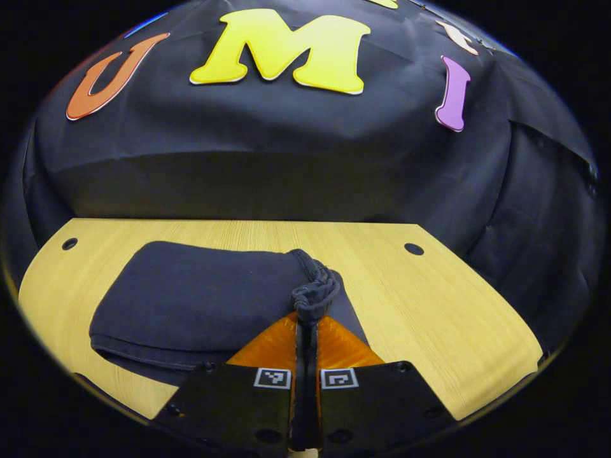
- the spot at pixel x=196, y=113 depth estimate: 0.263 m
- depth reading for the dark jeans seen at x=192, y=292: 0.184 m
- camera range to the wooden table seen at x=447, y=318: 0.210 m
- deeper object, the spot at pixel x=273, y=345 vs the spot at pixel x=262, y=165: the spot at pixel x=262, y=165
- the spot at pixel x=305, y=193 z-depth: 0.398 m
